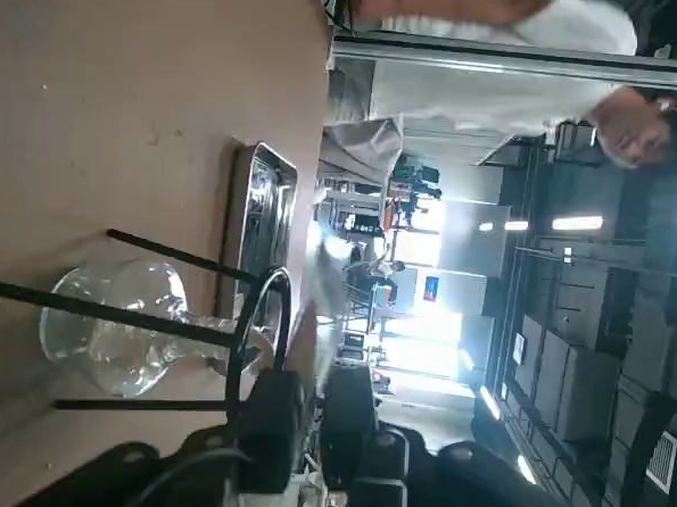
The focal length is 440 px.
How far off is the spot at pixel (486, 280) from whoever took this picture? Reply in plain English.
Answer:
The spot at pixel (486, 280) appears at a camera distance of 6.06m.
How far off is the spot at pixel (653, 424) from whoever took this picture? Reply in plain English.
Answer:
The spot at pixel (653, 424) appears at a camera distance of 3.58m.
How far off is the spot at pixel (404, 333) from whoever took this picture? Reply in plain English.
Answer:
The spot at pixel (404, 333) appears at a camera distance of 6.14m.
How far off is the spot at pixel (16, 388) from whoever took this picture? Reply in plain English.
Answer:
The spot at pixel (16, 388) appears at a camera distance of 0.22m.
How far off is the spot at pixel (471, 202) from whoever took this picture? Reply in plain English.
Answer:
The spot at pixel (471, 202) appears at a camera distance of 6.09m.
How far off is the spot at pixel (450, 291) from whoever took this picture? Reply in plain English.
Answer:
The spot at pixel (450, 291) appears at a camera distance of 6.10m.
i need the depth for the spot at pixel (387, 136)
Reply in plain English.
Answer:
Measured from the camera, the spot at pixel (387, 136) is 1.75m away.
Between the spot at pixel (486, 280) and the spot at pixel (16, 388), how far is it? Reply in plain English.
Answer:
The spot at pixel (16, 388) and the spot at pixel (486, 280) sit about 6.24m from each other.
